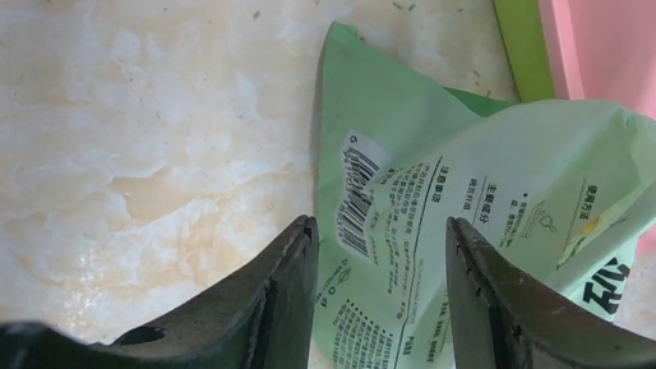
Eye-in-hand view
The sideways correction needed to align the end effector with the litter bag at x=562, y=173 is 3.1 inches to the right.
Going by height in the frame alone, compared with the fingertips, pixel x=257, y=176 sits higher.
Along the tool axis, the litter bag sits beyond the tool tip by 2.8 inches.
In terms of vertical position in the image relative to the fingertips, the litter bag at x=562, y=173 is further up.
